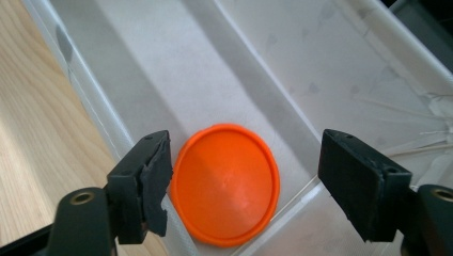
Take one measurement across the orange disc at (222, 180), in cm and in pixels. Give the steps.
Physical size: about 14.3 cm
Edges: (198, 131), (251, 237)
Size in the image = sqrt((251 - 198)^2 + (237 - 131)^2) = 119 px
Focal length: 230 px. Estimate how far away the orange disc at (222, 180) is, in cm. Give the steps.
Distance = focal length * physical size / size in the image = 230 * 14.3 / 119 = 27.6 cm
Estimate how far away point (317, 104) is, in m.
0.356
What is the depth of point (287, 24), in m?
0.332
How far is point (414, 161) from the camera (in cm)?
25.2
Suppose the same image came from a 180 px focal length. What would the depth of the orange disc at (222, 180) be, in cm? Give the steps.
Distance = focal length * physical size / size in the image = 180 * 14.3 / 119 = 21.6 cm
